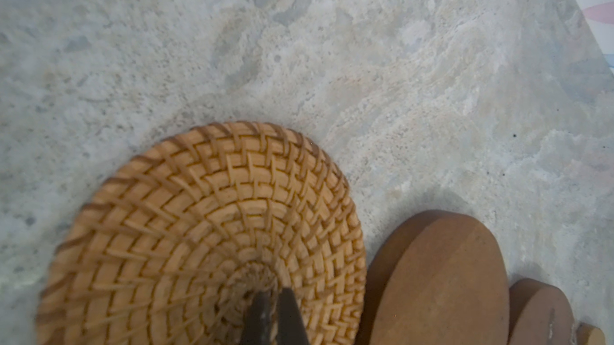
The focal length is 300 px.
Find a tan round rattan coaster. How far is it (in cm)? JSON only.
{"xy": [200, 233], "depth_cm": 8.4}
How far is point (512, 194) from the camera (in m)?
0.182
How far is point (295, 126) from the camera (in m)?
0.106
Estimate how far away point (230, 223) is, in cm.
8.8
